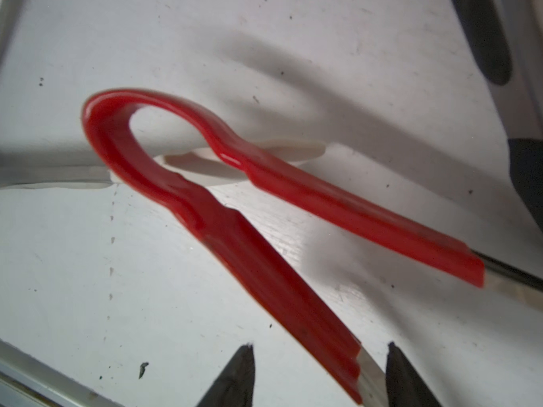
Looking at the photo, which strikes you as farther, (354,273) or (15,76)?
(15,76)

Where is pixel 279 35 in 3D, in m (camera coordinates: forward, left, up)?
(0.116, -0.005, 0.066)

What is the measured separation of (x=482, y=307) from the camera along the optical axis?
10.8 cm

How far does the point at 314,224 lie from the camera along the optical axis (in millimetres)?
127

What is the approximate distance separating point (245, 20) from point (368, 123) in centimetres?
6.7

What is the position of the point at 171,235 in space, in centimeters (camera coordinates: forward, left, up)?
(15.4, 5.1, -1.6)

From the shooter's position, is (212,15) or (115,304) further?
(115,304)

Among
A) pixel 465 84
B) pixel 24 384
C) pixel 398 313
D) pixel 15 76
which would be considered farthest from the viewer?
pixel 24 384

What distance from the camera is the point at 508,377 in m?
0.11

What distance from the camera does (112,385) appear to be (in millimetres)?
194

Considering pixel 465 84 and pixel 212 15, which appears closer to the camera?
pixel 465 84

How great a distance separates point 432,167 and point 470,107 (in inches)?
1.01

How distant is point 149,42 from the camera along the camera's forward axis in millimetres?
136

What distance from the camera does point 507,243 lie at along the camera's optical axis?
100 mm

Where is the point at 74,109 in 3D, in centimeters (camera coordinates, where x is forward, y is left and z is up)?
(15.6, 9.7, 4.4)

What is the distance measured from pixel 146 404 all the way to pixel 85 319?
0.210 ft

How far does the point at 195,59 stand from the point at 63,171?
96 mm

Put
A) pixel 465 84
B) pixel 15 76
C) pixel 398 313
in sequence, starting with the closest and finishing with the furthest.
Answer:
pixel 465 84
pixel 398 313
pixel 15 76

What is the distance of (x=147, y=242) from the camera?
0.16m

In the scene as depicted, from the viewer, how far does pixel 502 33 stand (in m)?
0.06

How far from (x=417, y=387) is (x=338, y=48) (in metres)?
0.12

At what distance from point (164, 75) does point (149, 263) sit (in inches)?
3.62

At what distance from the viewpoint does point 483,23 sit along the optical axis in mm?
65
